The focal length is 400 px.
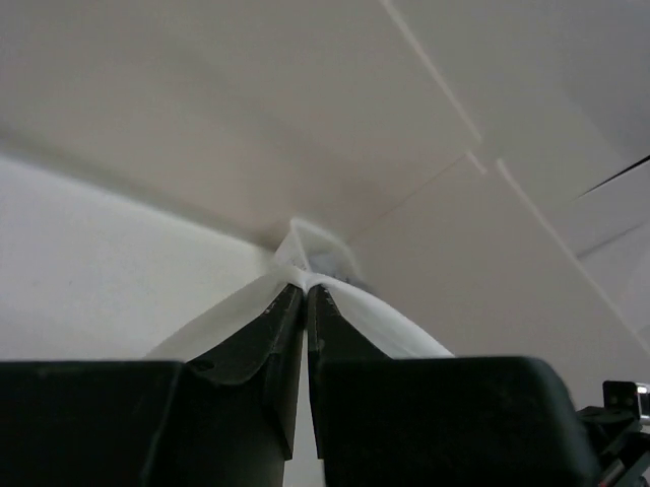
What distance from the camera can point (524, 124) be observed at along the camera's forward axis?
915 mm

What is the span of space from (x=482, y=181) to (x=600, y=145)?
1.489 feet

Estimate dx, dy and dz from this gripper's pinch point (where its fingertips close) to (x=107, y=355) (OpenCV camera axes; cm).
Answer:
(-27.2, 12.3, 36.7)

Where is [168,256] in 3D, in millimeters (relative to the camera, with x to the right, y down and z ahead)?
(-264, 12, 699)

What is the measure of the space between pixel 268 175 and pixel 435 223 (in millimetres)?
429

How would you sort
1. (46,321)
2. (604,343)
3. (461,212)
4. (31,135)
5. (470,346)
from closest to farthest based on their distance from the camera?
(46,321), (31,135), (604,343), (470,346), (461,212)

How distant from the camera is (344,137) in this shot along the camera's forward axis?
785 millimetres

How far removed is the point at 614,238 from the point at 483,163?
3.755 feet

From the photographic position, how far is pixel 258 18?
547 mm

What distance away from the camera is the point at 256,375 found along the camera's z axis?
67 mm

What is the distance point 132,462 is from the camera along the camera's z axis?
3.0 cm

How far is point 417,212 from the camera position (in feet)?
3.307

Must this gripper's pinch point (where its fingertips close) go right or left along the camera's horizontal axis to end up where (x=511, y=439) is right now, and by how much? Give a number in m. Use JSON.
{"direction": "right", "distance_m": 0.019}

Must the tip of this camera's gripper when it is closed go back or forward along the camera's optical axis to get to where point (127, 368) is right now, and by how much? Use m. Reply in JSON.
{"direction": "back", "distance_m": 0.116}

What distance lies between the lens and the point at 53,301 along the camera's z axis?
50.2cm

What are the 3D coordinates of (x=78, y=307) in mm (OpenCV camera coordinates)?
(-318, 78, 523)

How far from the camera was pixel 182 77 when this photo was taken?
584 millimetres

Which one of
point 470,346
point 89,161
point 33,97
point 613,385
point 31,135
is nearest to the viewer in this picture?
point 613,385

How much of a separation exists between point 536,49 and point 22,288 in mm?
933

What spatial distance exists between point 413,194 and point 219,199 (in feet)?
1.624

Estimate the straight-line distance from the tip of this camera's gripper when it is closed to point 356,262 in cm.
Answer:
94.9

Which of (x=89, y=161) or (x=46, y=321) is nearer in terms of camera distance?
(x=46, y=321)

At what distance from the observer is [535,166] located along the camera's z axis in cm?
107.4

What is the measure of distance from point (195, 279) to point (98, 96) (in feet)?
1.077

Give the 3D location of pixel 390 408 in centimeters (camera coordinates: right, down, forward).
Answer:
(0.6, 1.3, 3.2)

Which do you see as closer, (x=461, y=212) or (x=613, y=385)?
(x=613, y=385)

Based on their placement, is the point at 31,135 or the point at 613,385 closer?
the point at 613,385
